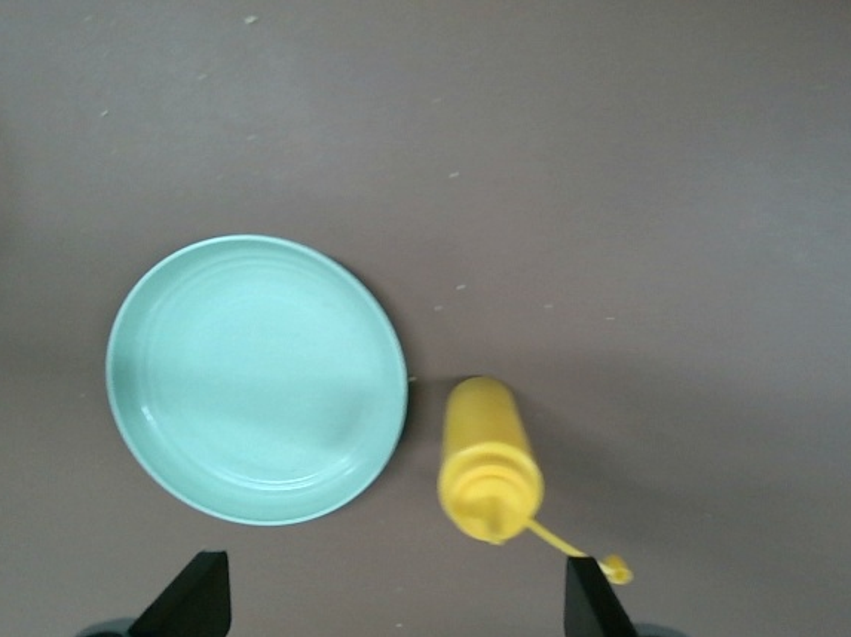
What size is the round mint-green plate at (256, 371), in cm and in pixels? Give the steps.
Real size ≈ 19.9 cm
Edges: (111, 331), (401, 428)
Apparent size = sqrt((401 - 111)^2 + (428 - 331)^2) = 306 px
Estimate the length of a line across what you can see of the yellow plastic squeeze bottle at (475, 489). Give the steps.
Real size ≈ 4.9 cm
Edges: (442, 505), (535, 463)
Apparent size = sqrt((535 - 442)^2 + (505 - 463)^2) = 102 px
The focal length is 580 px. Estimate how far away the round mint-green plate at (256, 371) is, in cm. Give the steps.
Distance = focal length * real size / apparent size = 580 * 19.9 / 306 = 37.7 cm
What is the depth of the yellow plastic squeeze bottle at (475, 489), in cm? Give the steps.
Distance = focal length * real size / apparent size = 580 * 4.9 / 102 = 27.9 cm
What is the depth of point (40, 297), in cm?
39.4
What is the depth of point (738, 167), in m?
0.367
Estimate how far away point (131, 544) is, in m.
0.436
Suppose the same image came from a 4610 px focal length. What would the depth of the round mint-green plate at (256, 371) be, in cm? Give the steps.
Distance = focal length * real size / apparent size = 4610 * 19.9 / 306 = 299.8 cm
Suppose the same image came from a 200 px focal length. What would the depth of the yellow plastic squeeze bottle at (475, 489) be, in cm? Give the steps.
Distance = focal length * real size / apparent size = 200 * 4.9 / 102 = 9.6 cm
